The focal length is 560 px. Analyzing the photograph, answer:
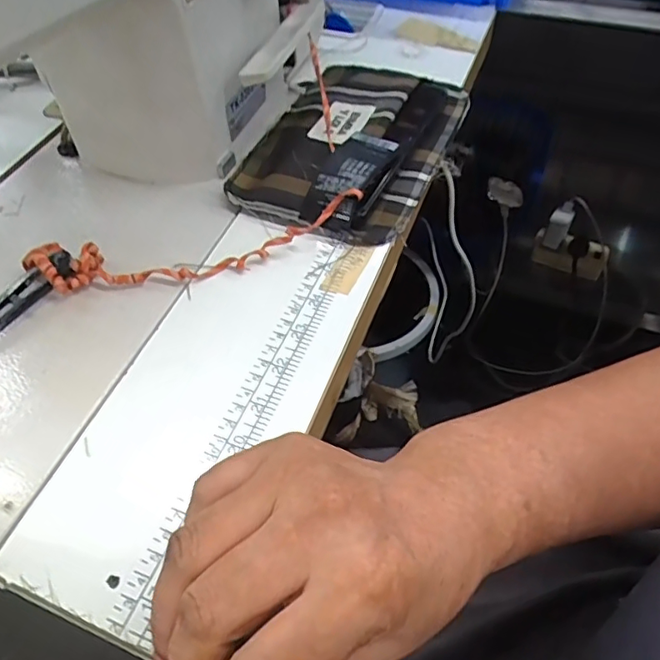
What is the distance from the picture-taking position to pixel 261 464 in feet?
0.660

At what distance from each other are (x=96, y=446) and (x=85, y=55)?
0.779ft

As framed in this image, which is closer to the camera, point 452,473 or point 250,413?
point 452,473

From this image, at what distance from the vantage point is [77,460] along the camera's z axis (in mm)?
275

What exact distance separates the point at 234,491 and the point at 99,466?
0.367 ft

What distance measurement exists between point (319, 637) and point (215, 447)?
13.2 cm

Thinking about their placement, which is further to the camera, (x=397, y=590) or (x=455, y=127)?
(x=455, y=127)

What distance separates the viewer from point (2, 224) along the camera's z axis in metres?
0.381

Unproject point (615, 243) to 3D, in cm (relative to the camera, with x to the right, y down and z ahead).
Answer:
(54.9, -16.6, 108.4)

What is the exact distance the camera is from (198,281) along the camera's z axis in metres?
0.342

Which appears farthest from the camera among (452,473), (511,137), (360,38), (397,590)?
(511,137)

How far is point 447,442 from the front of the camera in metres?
0.245

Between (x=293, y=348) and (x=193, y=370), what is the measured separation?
55 mm

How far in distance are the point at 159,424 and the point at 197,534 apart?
114 millimetres

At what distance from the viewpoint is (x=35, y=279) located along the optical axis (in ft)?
1.096

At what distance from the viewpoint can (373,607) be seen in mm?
165

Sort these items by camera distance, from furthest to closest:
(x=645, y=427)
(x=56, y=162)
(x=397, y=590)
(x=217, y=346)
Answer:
(x=56, y=162) → (x=217, y=346) → (x=645, y=427) → (x=397, y=590)

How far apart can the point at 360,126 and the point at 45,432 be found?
0.942 feet

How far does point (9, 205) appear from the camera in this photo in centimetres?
39.3

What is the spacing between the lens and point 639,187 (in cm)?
118.7

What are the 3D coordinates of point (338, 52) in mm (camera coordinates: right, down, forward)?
(8, -256, 521)

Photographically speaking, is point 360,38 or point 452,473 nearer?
point 452,473

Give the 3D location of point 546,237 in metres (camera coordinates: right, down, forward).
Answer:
(0.388, -0.167, 1.011)
